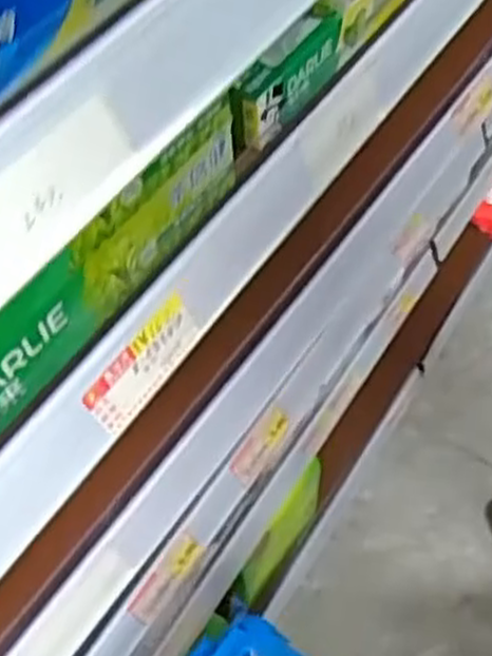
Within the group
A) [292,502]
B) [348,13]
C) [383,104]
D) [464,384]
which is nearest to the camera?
[348,13]

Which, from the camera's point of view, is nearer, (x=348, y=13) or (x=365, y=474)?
(x=348, y=13)

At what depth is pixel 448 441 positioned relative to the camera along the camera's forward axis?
1620 mm

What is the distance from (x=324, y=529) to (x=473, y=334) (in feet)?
1.776

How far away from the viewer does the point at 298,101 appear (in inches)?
16.42

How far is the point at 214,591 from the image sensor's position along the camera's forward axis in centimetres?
103.7

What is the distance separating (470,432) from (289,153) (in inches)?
51.50

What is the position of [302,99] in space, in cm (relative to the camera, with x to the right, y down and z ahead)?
(2.9, -11.9, 41.9)

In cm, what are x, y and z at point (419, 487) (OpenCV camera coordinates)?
(32.7, 29.5, 157.1)

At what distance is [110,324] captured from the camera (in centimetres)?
37.1

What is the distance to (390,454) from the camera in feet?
5.188

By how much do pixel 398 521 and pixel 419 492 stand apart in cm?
6.8

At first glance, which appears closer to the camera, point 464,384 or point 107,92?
point 107,92

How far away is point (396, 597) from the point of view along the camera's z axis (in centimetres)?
148.2

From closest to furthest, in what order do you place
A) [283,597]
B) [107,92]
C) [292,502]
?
[107,92] → [292,502] → [283,597]

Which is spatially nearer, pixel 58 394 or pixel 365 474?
pixel 58 394

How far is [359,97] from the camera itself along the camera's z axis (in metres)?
0.448

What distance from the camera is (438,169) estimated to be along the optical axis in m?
0.704

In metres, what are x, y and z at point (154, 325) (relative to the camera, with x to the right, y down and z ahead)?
(-0.041, -0.002, 0.385)

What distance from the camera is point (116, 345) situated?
37.2 centimetres

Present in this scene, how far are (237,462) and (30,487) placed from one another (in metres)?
0.374

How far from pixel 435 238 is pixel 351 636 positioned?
2.318ft

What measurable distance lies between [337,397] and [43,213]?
856 millimetres
